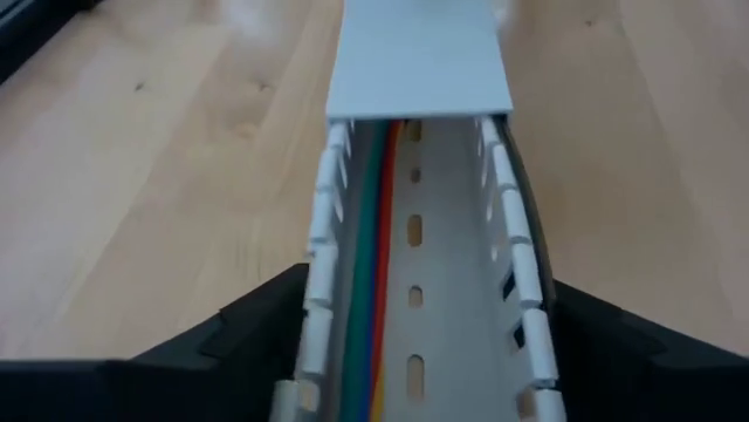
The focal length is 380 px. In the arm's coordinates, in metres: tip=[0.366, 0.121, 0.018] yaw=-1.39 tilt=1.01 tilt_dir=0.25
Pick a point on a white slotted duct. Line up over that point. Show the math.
White slotted duct: pixel (417, 223)
Where the gripper would land: (413, 296)
Error right in the image ≈ 0.003 m
Error up in the image ≈ 0.027 m
Image right, in the arm's axes = (cos(yaw), sin(yaw)) = (cos(-1.39), sin(-1.39)) = (0.180, -0.984)
Image up, in the arm's axes = (-sin(yaw), cos(yaw)) = (0.984, 0.180)
Move = error right × image right + error up × image up = 0.003 × (0.180, -0.984) + 0.027 × (0.984, 0.180) = (0.027, 0.002) m
Goal = tip + move = (0.366, 0.121) + (0.027, 0.002) = (0.393, 0.123) m
Distance to move = √(0.027² + 0.002²) = 0.027 m
Lined up already (within 0.02 m)? 0.027 ≥ 0.02, so no
